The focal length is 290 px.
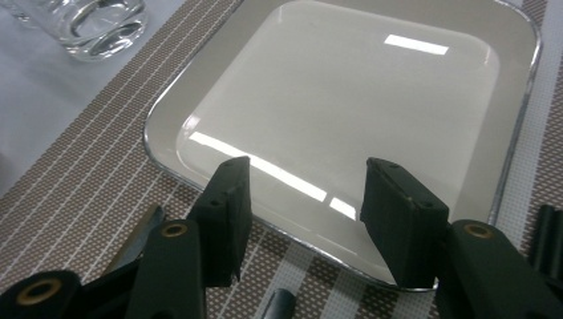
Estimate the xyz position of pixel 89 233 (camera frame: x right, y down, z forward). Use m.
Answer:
(-0.092, 0.035, 0.138)

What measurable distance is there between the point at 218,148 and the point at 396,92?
0.315ft

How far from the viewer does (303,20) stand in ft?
0.60

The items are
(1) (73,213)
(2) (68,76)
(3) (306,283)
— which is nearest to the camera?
(3) (306,283)

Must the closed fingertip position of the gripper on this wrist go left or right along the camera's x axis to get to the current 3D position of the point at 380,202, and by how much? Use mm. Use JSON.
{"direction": "right", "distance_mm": 21}

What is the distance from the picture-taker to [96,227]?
138mm

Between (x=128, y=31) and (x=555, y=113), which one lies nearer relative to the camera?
(x=555, y=113)

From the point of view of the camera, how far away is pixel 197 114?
16.0cm

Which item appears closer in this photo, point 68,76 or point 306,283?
point 306,283

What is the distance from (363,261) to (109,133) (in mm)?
151

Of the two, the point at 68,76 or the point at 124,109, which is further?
the point at 68,76

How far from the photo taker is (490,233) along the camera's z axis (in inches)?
2.55

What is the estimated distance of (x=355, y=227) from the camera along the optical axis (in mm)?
121

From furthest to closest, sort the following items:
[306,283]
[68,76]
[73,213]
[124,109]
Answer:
[68,76] → [124,109] → [73,213] → [306,283]

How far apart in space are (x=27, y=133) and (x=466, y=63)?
0.25 m

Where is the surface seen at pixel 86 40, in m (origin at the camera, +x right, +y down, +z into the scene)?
(-0.125, -0.077, 0.185)

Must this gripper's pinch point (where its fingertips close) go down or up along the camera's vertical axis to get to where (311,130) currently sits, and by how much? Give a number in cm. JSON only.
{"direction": "up", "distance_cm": 2.1}

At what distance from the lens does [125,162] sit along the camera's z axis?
0.15 metres

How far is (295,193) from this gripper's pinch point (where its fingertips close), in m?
0.02

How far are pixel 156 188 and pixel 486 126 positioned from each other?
0.16 metres

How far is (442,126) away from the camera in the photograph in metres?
0.14

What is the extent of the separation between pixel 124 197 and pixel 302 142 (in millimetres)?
93

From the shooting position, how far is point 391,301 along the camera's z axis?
107mm

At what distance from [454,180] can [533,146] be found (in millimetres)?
38

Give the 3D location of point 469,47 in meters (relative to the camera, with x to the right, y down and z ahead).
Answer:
(0.099, -0.059, 0.151)

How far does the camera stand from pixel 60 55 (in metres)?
0.21

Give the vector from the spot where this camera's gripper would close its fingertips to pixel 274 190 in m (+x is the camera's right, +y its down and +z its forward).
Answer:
(-0.012, 0.008, 0.021)
